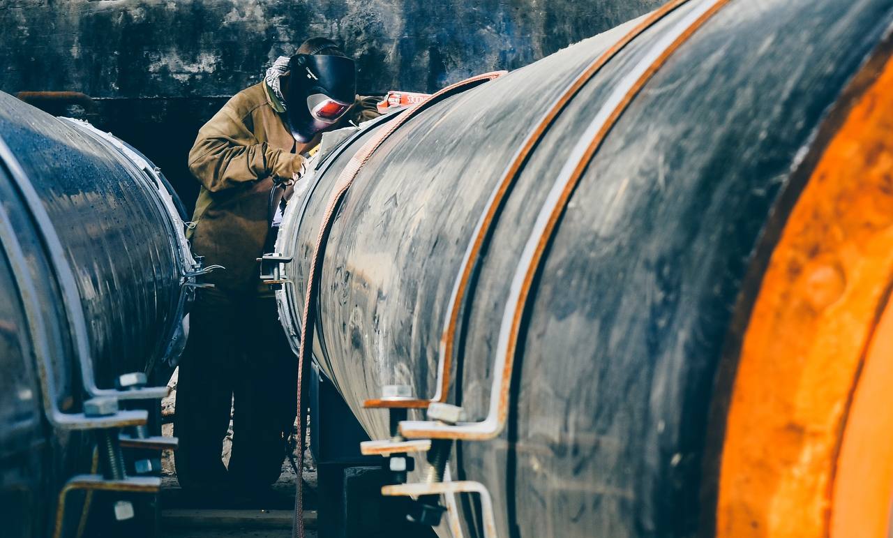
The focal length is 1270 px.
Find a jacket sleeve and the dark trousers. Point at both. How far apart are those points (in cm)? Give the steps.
Jacket sleeve: pixel (236, 155), depth: about 459.2 cm
Dark trousers: pixel (240, 379), depth: about 480.2 cm
Difference across the image: about 83.5 cm
Depth difference = 480.2 - 459.2 = 21.0 cm
Total distance = sqrt(difference across the image^2 + depth difference^2) = sqrt(83.5^2 + 21.0^2) = 86.1 cm
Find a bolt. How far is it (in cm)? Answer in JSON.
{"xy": [110, 449], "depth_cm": 239.2}
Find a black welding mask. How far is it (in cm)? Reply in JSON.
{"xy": [318, 93], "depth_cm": 445.5}
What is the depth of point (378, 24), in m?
5.052
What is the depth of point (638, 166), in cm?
218.0
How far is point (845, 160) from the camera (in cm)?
203.6
